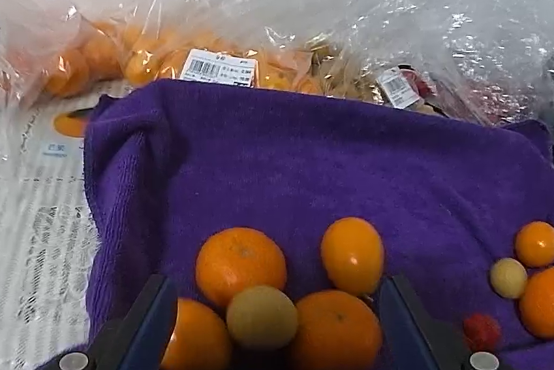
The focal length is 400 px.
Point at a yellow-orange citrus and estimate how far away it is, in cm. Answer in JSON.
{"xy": [351, 254], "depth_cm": 19.0}
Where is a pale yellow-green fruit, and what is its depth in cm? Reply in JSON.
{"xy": [263, 316], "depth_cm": 14.8}
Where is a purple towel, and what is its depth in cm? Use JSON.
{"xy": [318, 171], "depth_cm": 27.5}
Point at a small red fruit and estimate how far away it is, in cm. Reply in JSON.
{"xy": [481, 331], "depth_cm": 17.4}
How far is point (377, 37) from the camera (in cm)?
35.3
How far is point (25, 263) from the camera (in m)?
0.173
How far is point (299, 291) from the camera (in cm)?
19.6
